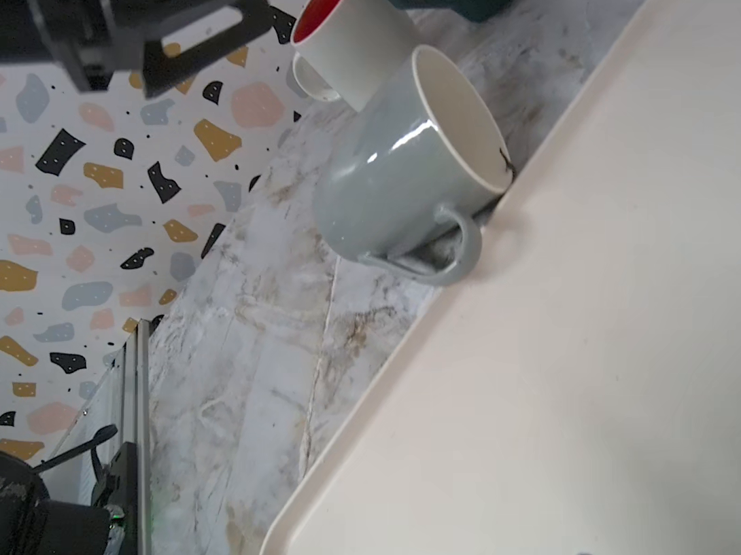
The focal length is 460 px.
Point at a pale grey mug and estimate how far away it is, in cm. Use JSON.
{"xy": [420, 166], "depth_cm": 22.3}
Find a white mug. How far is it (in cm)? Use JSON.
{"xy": [352, 37], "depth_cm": 34.7}
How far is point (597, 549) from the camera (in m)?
0.16
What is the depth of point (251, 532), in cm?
29.2
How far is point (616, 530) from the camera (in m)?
0.16
